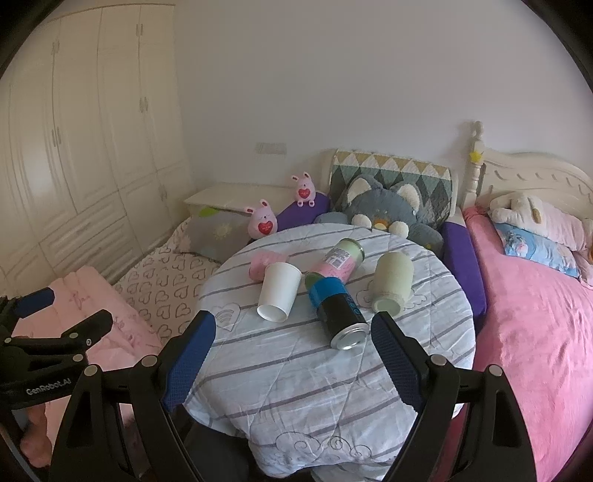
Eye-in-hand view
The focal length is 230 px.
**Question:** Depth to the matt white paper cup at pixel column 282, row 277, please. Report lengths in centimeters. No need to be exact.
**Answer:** ~39 cm

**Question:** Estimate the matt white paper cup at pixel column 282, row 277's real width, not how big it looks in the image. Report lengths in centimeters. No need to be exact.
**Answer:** ~6 cm

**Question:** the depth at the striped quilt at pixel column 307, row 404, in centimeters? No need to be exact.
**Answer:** ~26 cm

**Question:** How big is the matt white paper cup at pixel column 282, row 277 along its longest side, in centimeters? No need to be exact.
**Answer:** ~11 cm

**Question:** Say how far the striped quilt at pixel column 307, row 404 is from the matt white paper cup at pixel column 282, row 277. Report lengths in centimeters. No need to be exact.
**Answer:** ~21 cm

